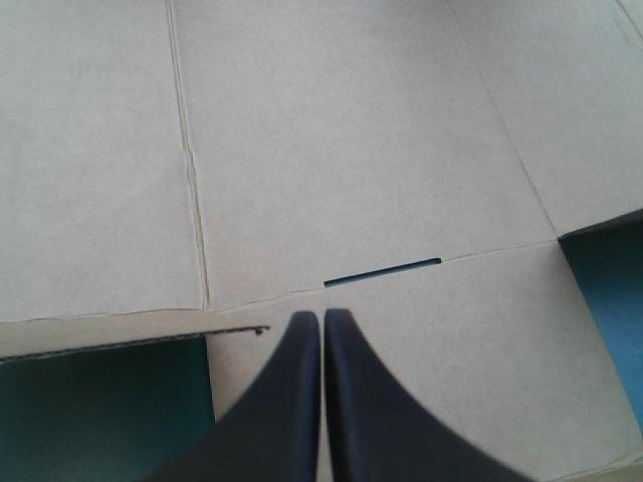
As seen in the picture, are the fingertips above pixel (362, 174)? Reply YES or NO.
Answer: NO.
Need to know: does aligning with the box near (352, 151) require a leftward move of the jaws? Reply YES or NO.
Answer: NO
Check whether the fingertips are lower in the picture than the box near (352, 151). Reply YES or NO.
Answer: YES.
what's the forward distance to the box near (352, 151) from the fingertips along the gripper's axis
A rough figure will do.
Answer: About 0.17 meters.
